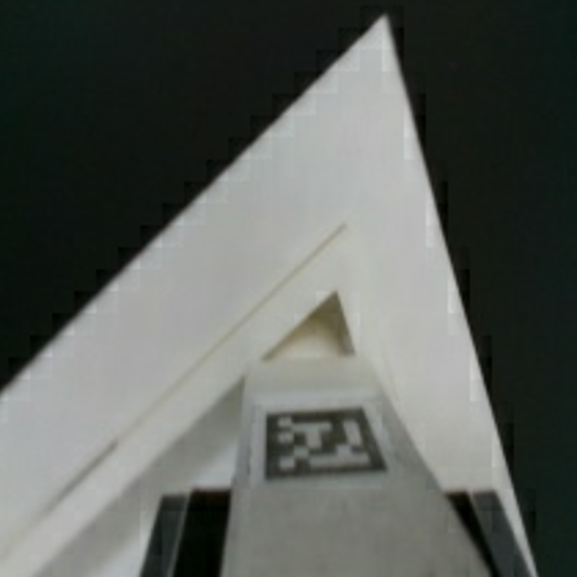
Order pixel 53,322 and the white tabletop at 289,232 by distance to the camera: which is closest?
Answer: The white tabletop at 289,232.
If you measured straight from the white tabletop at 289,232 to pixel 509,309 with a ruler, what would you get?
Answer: 76 mm.
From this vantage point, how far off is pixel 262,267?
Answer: 105 mm.
